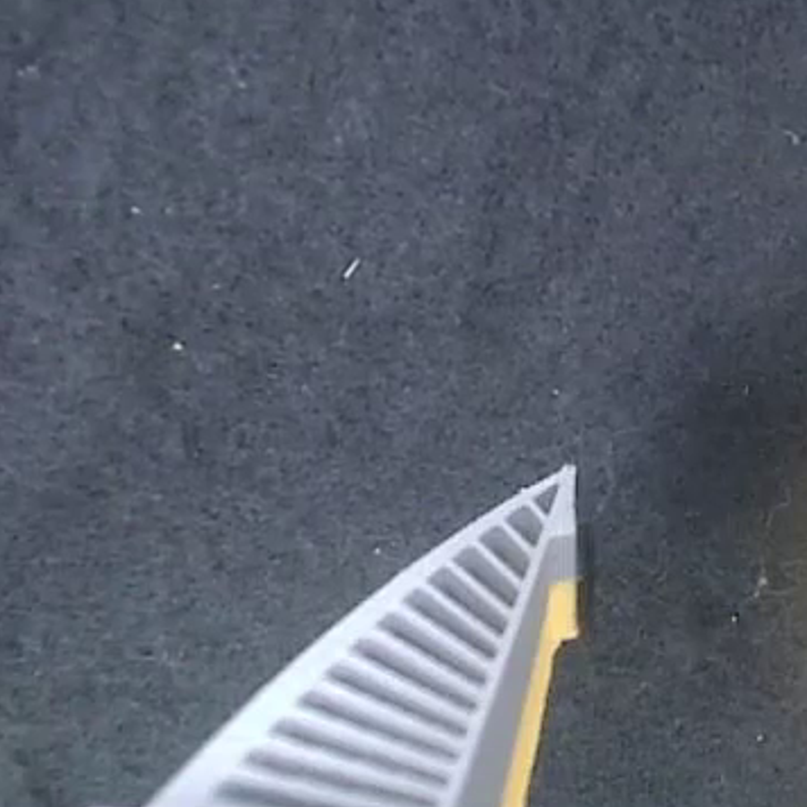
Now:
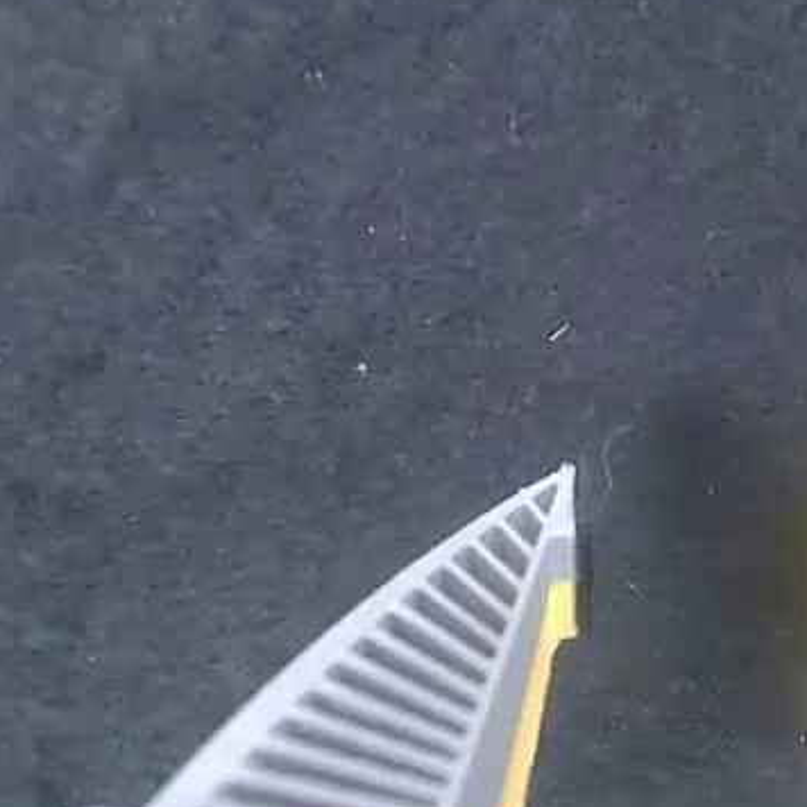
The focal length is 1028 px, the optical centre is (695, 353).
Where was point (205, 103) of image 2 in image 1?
out of view
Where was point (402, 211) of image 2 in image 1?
[158, 184]
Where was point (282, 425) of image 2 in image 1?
[124, 419]
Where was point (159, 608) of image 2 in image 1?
[80, 615]
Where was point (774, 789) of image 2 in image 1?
[719, 672]
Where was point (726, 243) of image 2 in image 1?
[487, 136]
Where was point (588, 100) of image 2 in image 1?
[296, 23]
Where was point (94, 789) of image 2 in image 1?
[85, 790]
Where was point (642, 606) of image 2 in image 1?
hidden
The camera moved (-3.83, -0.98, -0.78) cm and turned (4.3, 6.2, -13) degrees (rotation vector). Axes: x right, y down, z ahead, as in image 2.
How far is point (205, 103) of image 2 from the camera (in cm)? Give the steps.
Match in image 1: out of view, so can't triangulate
Depth ≈ 12.6 cm
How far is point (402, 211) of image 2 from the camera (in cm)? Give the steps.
Match in image 1: (158, 184)
Lens distortion: small
Without the rotation = (158, 184) rotated by (-4.3, -6.2, 13) degrees = (64, 119)
Shift in x = 64 − 402 = -338 px
Pixels from centre = 64 − 695 = -631 px
Depth = (focal length × move right − pixels from centre × move ahead) ÷ shift = (1028 × (-3.83) − (-631) × (-0.78)) ÷ (-338) = (-3937.24 − 492.18) ÷ (-338) = -4429.42 ÷ (-338) = 13.1 cm
